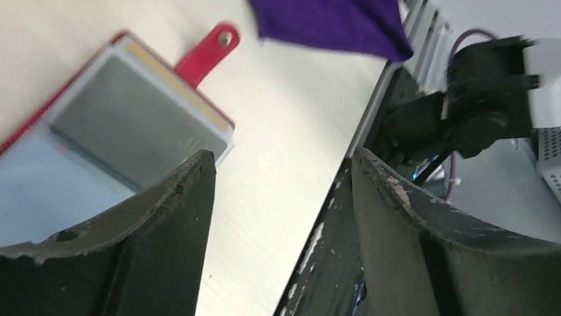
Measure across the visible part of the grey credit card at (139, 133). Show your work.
Real span ~ 5.3 cm
Edges: (109, 170), (171, 97)
Span in the image = sqrt((171 - 109)**2 + (170 - 97)**2) = 96 px
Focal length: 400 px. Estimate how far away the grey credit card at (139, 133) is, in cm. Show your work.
Depth = focal length * real span / span in the image = 400 * 5.3 / 96 = 22.1 cm
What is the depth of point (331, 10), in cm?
43.0
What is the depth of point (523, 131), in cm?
32.8
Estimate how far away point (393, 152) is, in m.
0.41
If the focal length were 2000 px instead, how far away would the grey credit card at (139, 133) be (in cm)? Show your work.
Depth = focal length * real span / span in the image = 2000 * 5.3 / 96 = 110.4 cm
